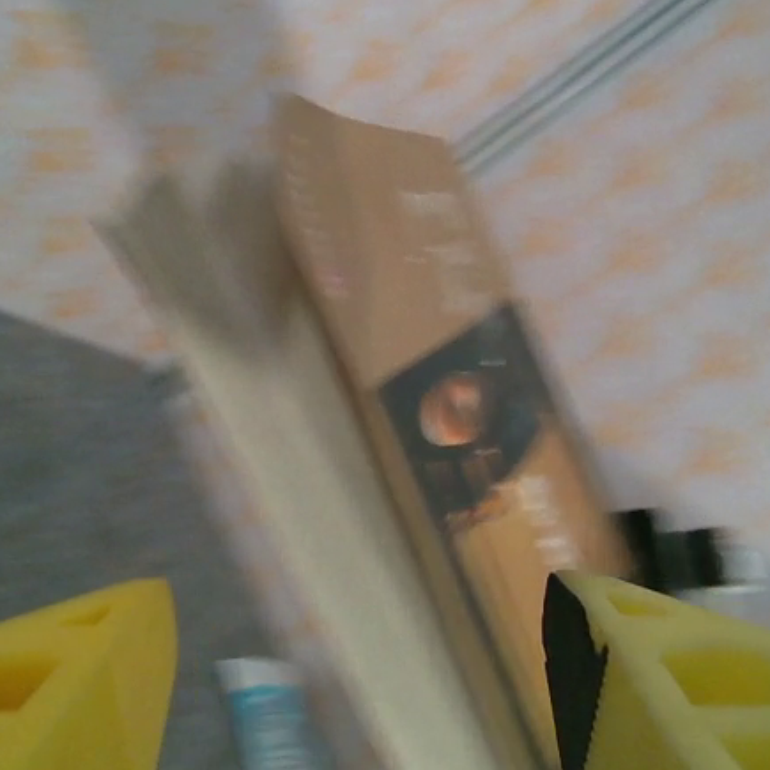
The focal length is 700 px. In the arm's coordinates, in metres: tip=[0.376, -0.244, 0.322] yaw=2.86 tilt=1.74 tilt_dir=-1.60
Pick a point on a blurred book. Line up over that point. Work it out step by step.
Blurred book: at (454, 422)
Where the gripper would land: left of the image
Gap right in the image ≈ 0.010 m
Gap up in the image ≈ 0.090 m
Image right, in the arm's axes = (cos(yaw), sin(yaw)) = (cos(2.86), sin(2.86)) = (-0.961, 0.278)
Image up, in the arm's axes = (-sin(yaw), cos(yaw)) = (-0.278, -0.961)
Move = gap right × image right + gap up × image up = 0.010 × (-0.961, 0.278) + 0.090 × (-0.278, -0.961) = (-0.035, -0.084) m
Target = tip + move = (0.376, -0.244) + (-0.035, -0.084) = (0.341, -0.328) m
Distance to move = √((-0.035)² + (-0.084)²) = 0.091 m
Lined up to begin with (within 0.02 m)? 0.091 ≥ 0.02, so no
